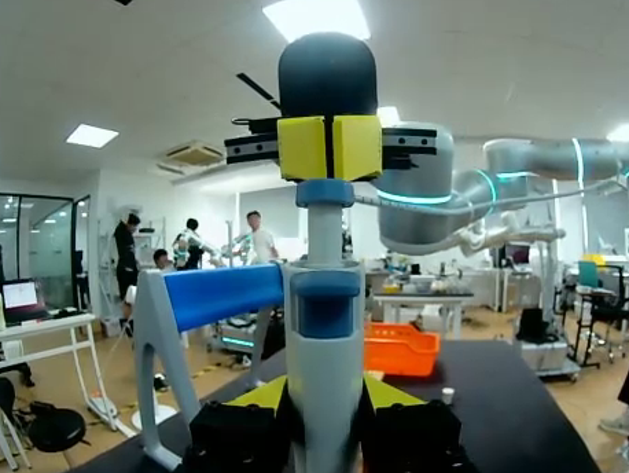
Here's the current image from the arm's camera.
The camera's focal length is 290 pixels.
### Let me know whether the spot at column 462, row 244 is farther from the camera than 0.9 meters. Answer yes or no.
Yes

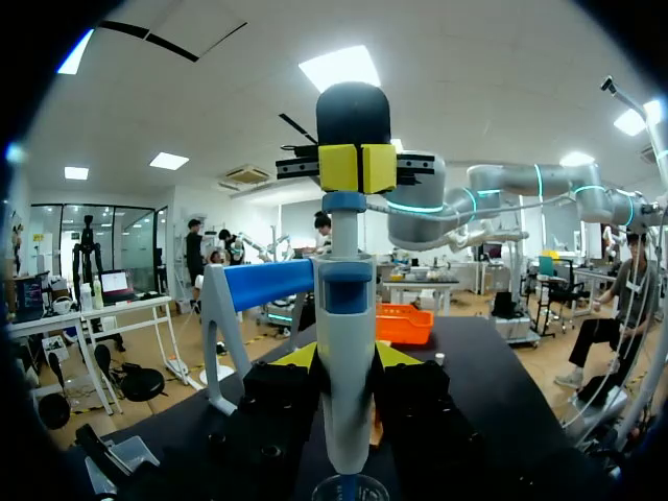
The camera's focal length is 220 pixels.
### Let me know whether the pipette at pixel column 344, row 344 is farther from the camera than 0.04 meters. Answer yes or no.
Yes

